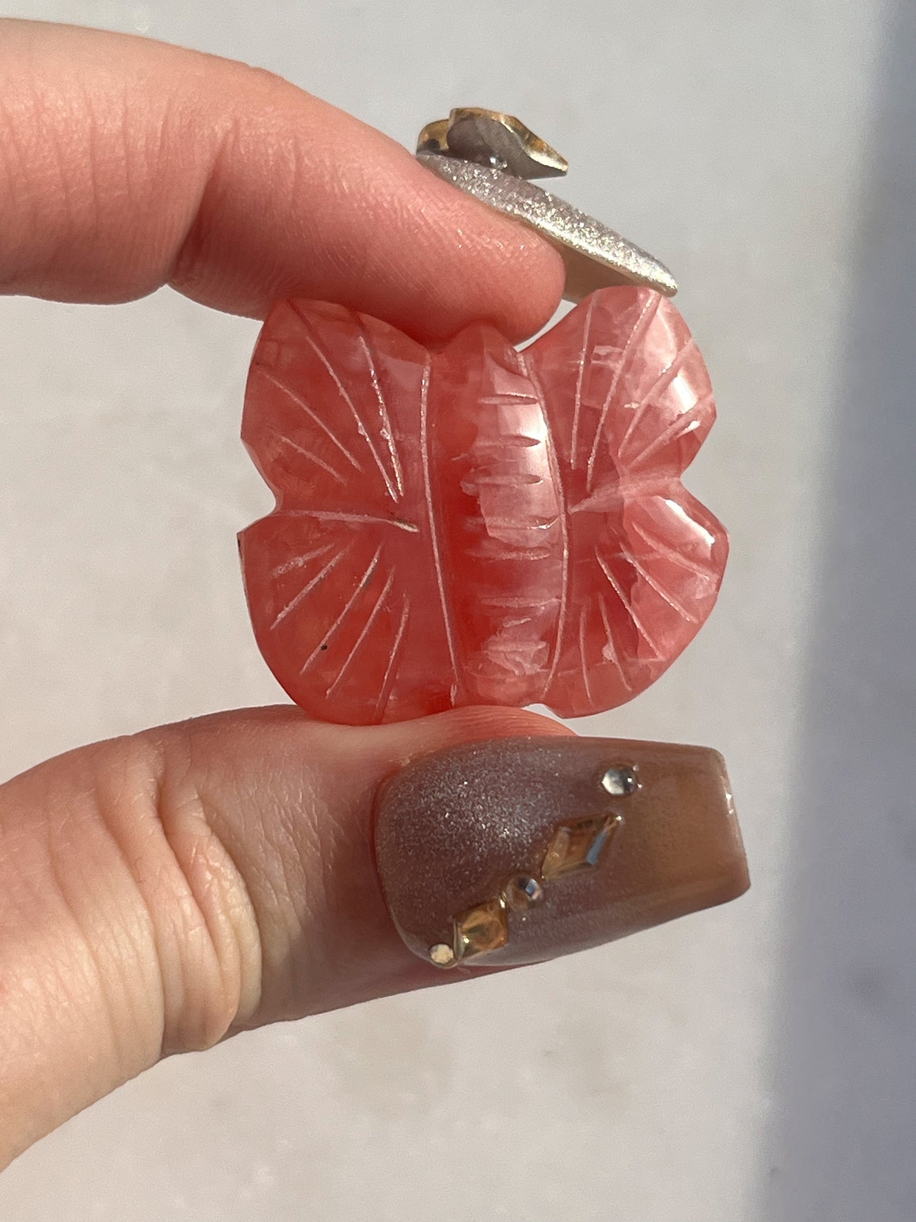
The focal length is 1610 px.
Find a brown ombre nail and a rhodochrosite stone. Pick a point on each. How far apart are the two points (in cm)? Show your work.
Brown ombre nail: pixel (551, 847), depth ≈ 9.9 cm
Rhodochrosite stone: pixel (479, 508), depth ≈ 10.5 cm
Offset in the image plane ≈ 2.2 cm
Depth offset = 10.5 − 9.9 = 0.6 cm
Total distance = √(offset in the image plane² + depth offset²) = √(2.2² + 0.6²) = 2.3 cm
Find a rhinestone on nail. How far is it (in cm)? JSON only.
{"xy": [579, 846], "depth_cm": 9.8}
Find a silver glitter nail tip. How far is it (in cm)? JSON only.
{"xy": [560, 229], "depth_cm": 11.8}
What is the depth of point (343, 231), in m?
0.12
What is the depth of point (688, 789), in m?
0.10
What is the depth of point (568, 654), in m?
0.11
